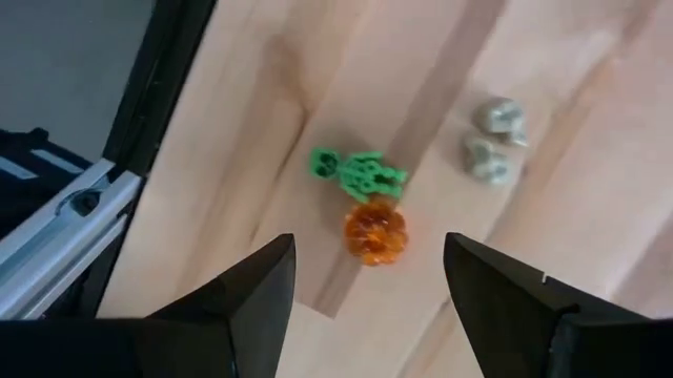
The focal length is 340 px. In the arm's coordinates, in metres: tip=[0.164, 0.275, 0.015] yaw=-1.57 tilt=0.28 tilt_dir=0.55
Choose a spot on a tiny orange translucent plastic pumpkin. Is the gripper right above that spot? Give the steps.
Tiny orange translucent plastic pumpkin: pixel (373, 233)
Spot straight below the gripper: (378, 235)
Gap right in the image ≈ -0.002 m
Gap up in the image ≈ 0.000 m
Image right, in the arm's axes = (cos(yaw), sin(yaw)) = (cos(-1.57), sin(-1.57)) = (0.001, -1.000)
Image up, in the arm's axes = (-sin(yaw), cos(yaw)) = (1.000, 0.001)
Move = gap right × image right + gap up × image up = -0.002 × (0.001, -1.000) + 0.000 × (1.000, 0.001) = (0.000, 0.002) m
New position = tip + move = (0.164, 0.275) + (0.000, 0.002) = (0.164, 0.277) m
Length of the move = √(0.000² + 0.002²) = 0.002 m
Lined up (within 0.02 m)? 0.002 < 0.02, so yes
